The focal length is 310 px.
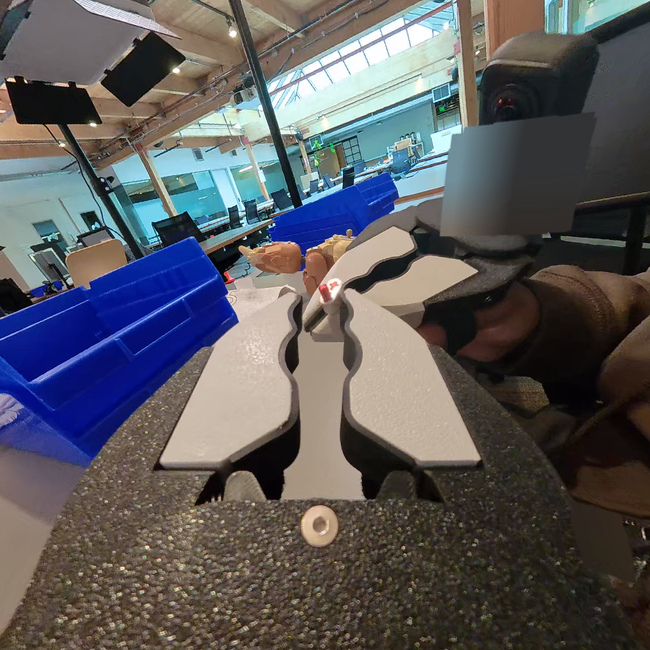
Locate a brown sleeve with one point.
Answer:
(609, 348)

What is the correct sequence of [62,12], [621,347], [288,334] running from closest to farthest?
1. [288,334]
2. [621,347]
3. [62,12]

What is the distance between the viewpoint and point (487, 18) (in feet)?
3.922

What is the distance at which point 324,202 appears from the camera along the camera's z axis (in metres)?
0.744

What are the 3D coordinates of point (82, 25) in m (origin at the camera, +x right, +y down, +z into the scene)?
(-0.429, -0.531, 0.526)

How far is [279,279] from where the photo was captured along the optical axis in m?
0.685

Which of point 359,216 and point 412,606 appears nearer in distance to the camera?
point 412,606

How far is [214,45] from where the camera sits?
485.0cm

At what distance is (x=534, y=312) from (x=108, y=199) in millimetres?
904

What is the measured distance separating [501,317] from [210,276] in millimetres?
307

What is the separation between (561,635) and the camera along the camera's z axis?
1.59 inches

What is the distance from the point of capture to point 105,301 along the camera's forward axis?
0.472 metres

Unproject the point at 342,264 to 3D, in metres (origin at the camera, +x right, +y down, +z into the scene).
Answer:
(0.010, -0.035, 0.174)

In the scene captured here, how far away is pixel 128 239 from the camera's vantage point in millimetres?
779

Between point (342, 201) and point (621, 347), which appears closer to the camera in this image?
point (621, 347)

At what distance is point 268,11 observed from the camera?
13.484 ft

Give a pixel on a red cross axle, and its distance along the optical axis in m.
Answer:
[325,293], 0.141 m

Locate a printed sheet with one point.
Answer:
(258, 300)

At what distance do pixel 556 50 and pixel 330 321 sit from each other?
0.146 meters

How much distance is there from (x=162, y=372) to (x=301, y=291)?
305mm
